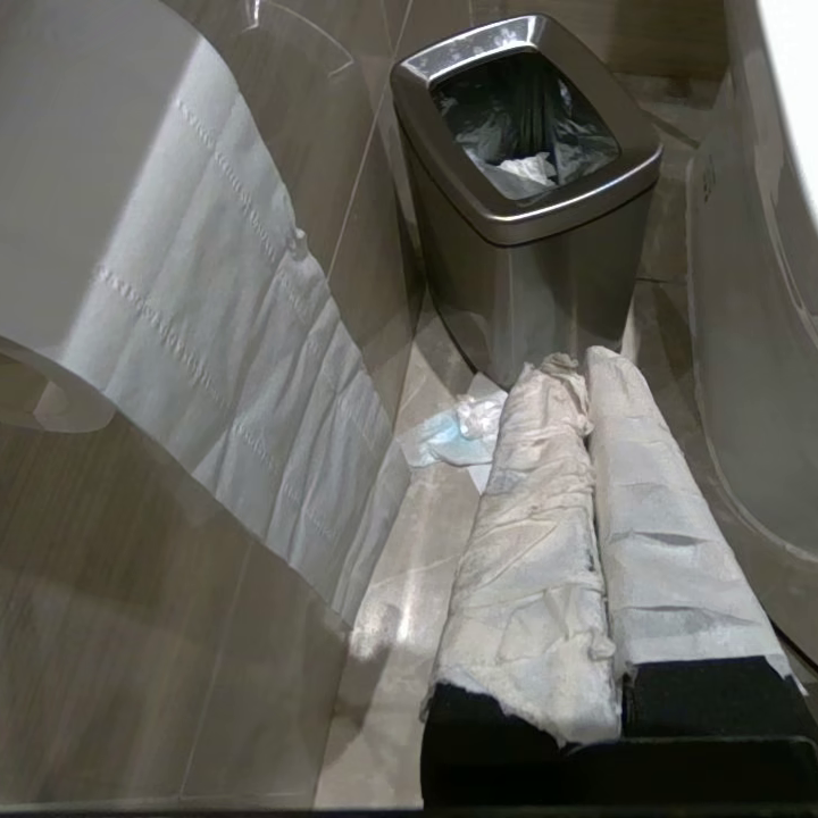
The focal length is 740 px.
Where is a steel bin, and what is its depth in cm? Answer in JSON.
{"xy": [524, 206], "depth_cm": 59.7}
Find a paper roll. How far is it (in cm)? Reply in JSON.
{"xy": [41, 227], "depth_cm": 17.0}
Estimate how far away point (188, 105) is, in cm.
20.5
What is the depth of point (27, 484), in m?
0.285
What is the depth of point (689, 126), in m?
0.974
